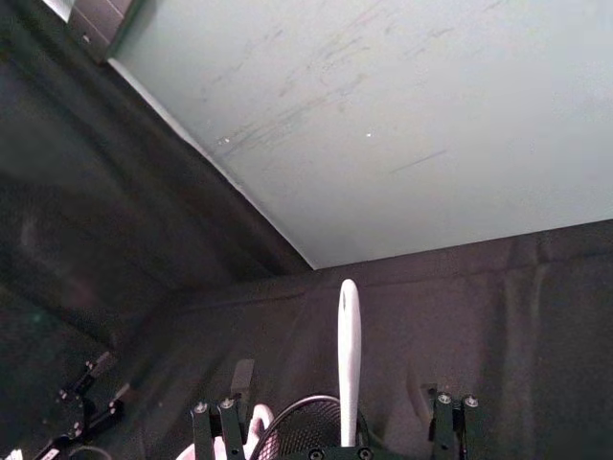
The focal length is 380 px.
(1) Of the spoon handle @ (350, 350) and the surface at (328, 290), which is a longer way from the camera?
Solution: surface at (328, 290)
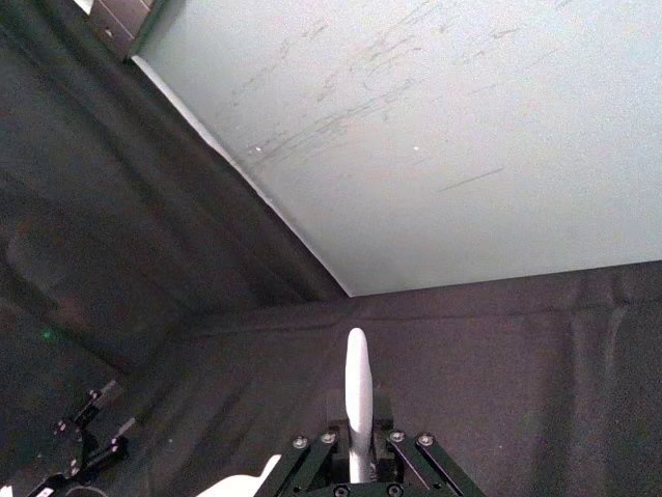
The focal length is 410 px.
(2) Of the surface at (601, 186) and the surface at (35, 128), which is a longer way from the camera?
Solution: surface at (35, 128)
